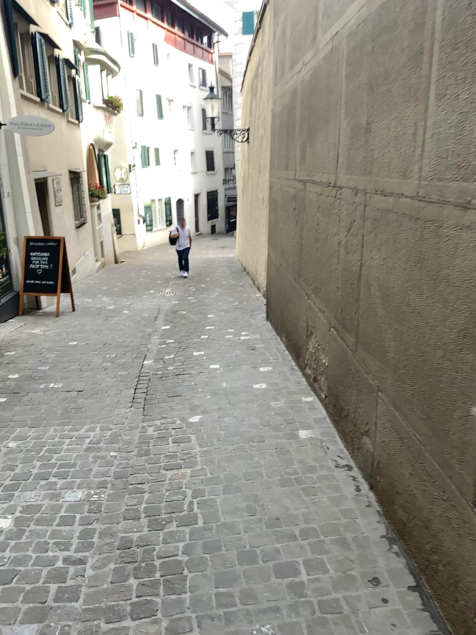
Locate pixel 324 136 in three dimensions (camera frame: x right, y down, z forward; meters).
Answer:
(0.58, -1.15, 3.50)

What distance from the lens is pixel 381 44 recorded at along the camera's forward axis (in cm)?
240

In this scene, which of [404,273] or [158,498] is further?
[158,498]

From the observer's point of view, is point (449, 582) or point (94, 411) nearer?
point (449, 582)

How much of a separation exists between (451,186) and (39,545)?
7.33ft

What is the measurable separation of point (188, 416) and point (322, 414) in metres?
0.95

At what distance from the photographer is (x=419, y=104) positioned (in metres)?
1.98

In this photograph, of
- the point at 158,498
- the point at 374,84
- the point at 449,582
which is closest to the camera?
the point at 449,582

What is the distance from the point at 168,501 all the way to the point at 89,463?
67 centimetres

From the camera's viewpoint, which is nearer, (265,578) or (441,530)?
(441,530)

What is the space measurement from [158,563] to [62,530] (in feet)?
1.79

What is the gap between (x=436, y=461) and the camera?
1855 mm

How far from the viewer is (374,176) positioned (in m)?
2.52

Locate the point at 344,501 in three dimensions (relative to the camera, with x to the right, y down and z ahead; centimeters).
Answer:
(53, 93, 259)

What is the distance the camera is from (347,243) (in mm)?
3043

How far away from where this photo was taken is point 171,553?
228 cm

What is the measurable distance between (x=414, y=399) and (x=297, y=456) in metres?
1.19

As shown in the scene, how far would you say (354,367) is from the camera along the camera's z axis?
9.69 feet

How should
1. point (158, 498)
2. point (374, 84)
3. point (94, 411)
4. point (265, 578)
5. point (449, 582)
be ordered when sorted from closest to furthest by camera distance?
point (449, 582)
point (265, 578)
point (374, 84)
point (158, 498)
point (94, 411)

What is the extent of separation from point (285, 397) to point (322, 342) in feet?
1.95

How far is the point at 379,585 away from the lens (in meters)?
2.02

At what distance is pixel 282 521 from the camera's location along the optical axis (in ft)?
8.07

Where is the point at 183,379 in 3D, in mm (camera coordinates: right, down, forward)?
(-464, 599, 4586)
